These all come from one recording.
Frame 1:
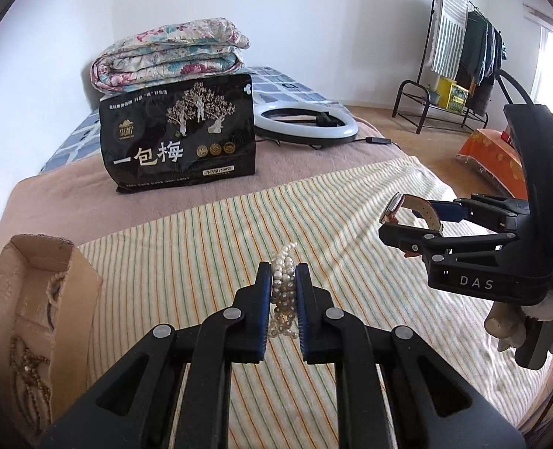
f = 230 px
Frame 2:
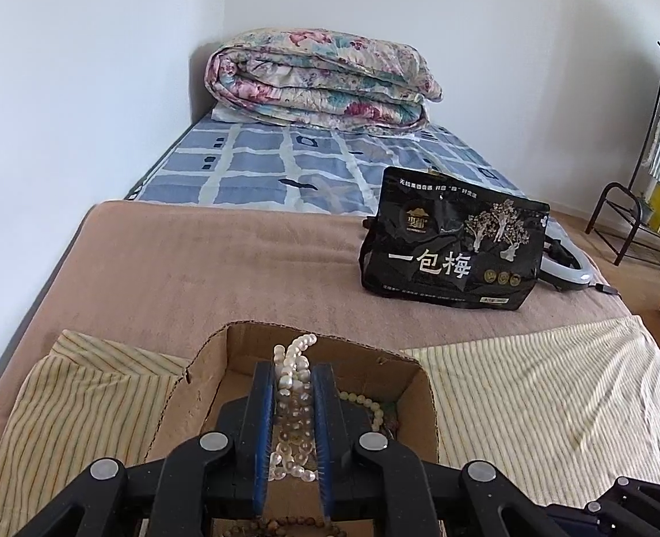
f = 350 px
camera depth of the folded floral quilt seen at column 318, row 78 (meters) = 0.97
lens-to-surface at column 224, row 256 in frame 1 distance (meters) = 0.24
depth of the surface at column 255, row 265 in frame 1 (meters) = 0.23
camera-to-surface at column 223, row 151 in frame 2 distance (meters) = 0.80
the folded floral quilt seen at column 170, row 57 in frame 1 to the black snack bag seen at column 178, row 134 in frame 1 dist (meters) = 0.80
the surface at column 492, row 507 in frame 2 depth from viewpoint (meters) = 0.05
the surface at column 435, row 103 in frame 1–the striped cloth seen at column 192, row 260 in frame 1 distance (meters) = 2.12
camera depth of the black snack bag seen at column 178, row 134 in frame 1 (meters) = 0.28
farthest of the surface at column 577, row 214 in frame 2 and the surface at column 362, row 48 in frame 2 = surface at column 577, row 214 in frame 2
